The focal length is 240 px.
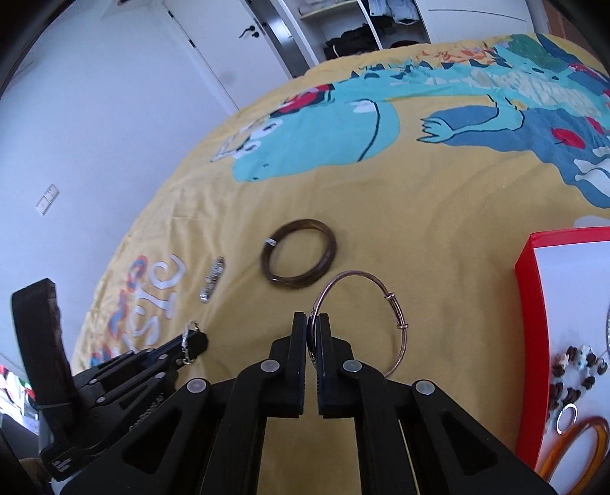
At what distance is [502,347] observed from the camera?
0.104m

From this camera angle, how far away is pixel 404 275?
0.167 metres

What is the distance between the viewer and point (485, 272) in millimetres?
136

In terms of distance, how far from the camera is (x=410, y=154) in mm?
231

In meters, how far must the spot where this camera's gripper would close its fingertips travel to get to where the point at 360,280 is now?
0.069

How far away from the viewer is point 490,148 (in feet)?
0.594

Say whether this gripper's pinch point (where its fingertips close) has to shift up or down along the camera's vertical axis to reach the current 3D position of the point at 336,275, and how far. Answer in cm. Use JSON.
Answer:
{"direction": "up", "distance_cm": 2.4}

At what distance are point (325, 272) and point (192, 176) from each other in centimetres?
51.3

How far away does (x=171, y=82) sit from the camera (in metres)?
1.285

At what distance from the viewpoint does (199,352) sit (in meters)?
0.166

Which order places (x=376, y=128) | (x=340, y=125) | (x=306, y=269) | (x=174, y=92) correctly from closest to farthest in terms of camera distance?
(x=306, y=269), (x=376, y=128), (x=340, y=125), (x=174, y=92)

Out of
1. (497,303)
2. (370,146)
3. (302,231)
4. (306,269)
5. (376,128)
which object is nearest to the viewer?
(497,303)

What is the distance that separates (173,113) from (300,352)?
6.872ft

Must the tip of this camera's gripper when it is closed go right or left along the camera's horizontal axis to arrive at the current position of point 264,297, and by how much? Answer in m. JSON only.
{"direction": "left", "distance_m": 0.043}

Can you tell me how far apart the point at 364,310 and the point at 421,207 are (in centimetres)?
10.6

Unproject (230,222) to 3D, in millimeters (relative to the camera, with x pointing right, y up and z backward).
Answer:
(-109, 52, -308)

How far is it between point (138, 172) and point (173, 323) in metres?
1.564

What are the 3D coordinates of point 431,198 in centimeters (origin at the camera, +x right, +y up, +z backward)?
(11.0, 5.6, -19.0)

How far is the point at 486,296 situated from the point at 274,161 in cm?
34.2

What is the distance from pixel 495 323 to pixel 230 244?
0.282 m

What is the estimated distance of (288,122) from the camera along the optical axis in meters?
0.448

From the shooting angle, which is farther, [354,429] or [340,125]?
[340,125]

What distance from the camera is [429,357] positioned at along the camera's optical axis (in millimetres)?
128

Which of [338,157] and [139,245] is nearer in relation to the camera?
[338,157]

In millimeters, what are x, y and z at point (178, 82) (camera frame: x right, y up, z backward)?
(-1129, 1528, -1347)

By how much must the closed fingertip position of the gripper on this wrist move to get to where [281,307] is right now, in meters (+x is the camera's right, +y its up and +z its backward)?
(-0.026, -0.004, -0.069)

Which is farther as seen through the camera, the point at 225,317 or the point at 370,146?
the point at 370,146
